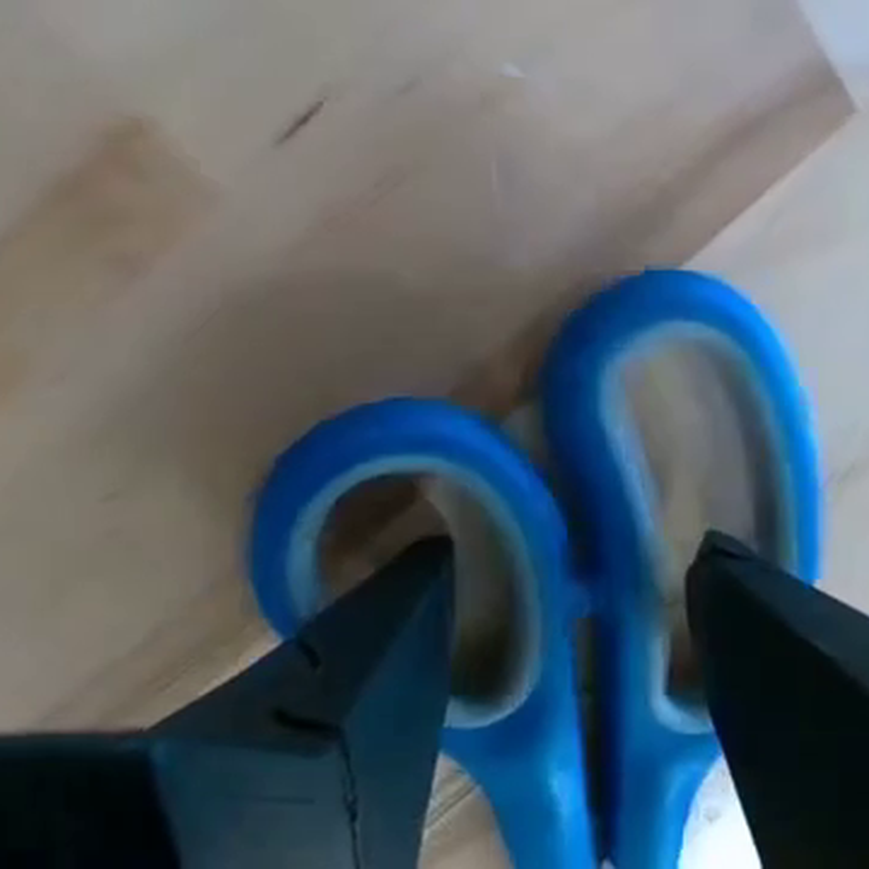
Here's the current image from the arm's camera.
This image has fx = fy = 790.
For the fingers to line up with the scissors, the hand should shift 23 millimetres left.
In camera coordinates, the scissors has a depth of 94 millimetres.
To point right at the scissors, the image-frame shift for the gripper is up.
